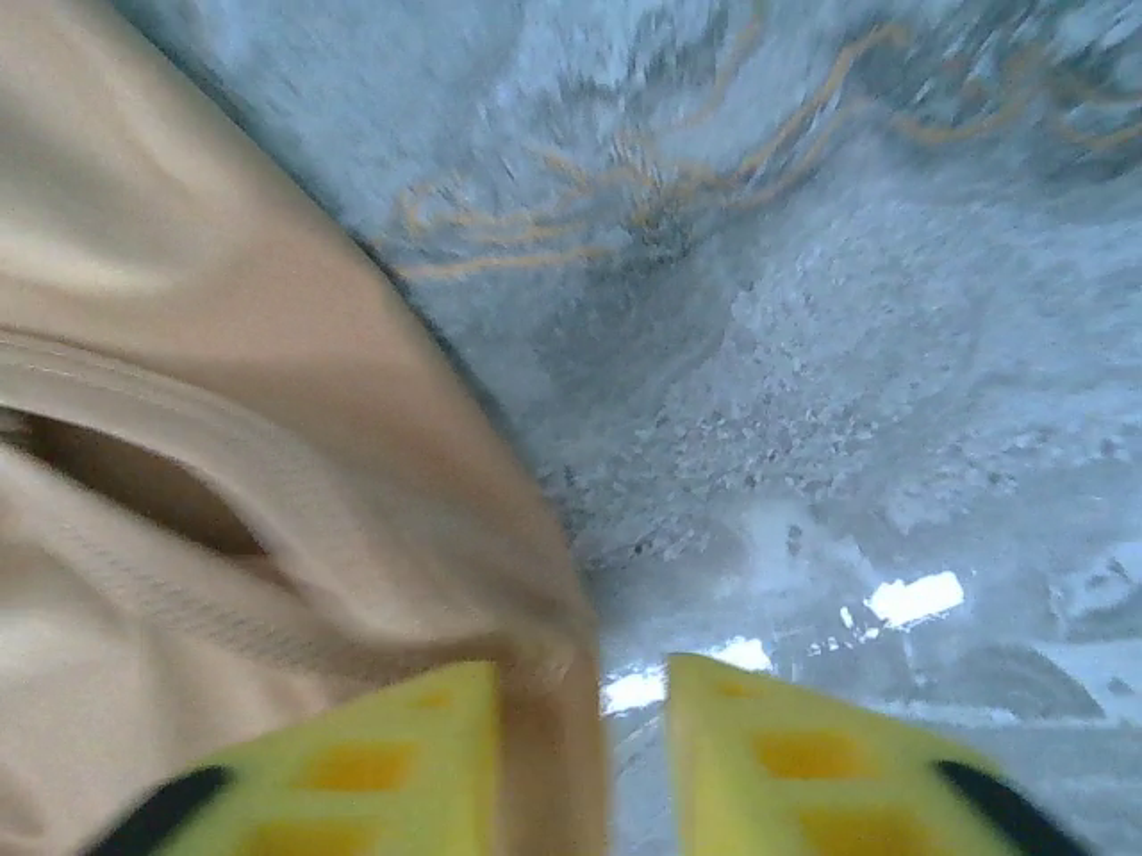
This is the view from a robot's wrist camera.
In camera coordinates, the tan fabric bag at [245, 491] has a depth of 11.1cm.
